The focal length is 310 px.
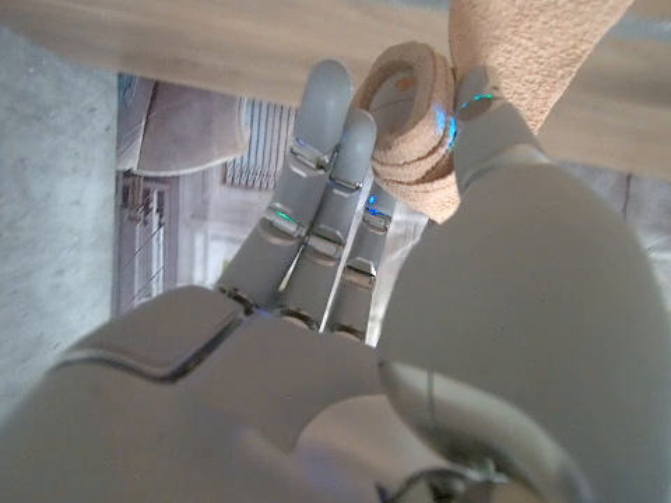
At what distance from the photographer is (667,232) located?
15.66 inches

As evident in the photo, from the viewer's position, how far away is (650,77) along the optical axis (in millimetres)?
225

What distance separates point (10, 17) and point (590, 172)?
80.6cm

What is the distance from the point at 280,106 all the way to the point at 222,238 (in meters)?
0.232

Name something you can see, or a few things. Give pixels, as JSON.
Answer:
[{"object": "roll", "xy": [408, 119]}]

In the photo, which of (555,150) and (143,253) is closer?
(555,150)

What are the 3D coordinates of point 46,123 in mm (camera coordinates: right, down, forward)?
(-467, -192, 561)

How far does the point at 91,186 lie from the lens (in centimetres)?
65.3

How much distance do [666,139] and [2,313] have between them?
0.944 metres

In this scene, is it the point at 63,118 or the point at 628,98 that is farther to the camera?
the point at 63,118

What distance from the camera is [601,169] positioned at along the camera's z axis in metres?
0.423

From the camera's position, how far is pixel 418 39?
262 millimetres

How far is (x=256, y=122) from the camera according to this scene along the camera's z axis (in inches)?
21.50

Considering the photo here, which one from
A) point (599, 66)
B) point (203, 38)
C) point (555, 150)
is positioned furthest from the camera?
point (555, 150)

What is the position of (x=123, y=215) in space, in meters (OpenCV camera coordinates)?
(-0.370, -0.057, 0.588)

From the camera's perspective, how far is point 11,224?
54.3cm

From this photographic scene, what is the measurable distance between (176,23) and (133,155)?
29.8cm

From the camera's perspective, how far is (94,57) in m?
0.520
